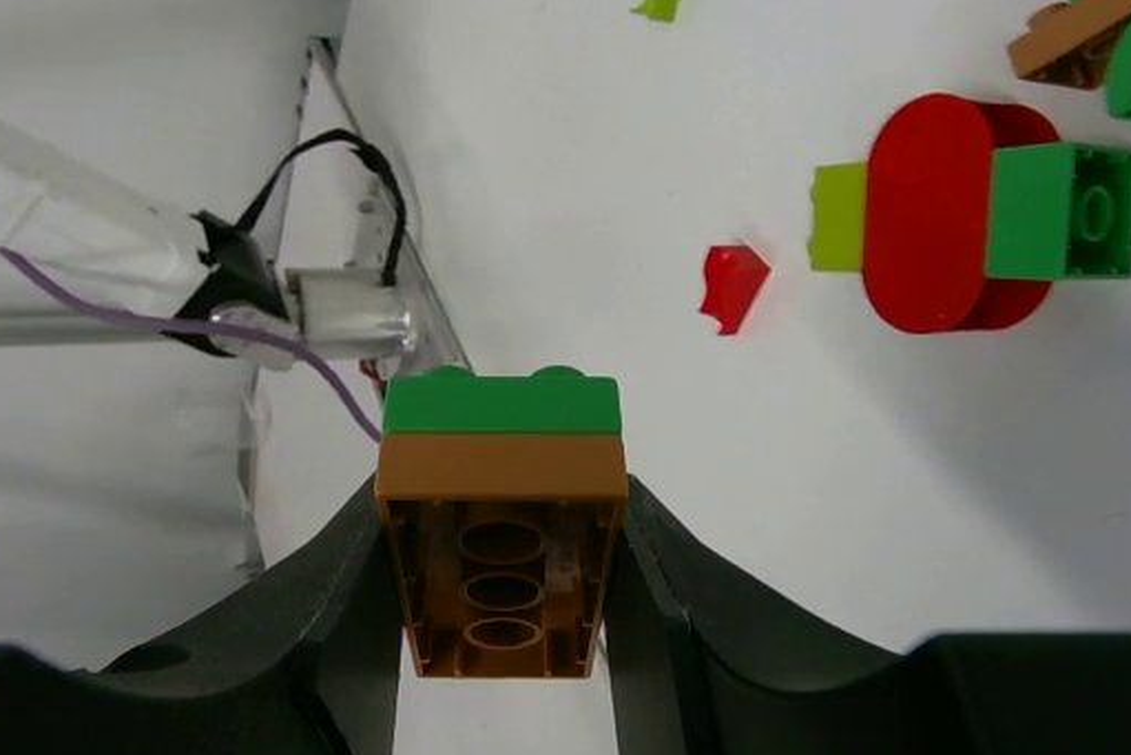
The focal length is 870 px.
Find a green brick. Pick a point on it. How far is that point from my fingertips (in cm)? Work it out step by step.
Where the fingertips would meet: pixel (504, 489), depth ≈ 14.9 cm
Green brick: pixel (1063, 220), depth ≈ 19.9 cm
Forward = object depth - fingertip depth = 19.9 - 14.9 = 5.0 cm
Right of the fingertips ≈ 12.8 cm
Down from the fingertips ≈ -5.4 cm
Total distance = sqrt(forward^2 + right^2 + down^2) = sqrt(5.0^2 + 12.8^2 + (-5.4)^2) = 14.8 cm
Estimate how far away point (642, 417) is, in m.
0.395
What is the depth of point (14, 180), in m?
0.447
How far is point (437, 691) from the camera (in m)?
0.620
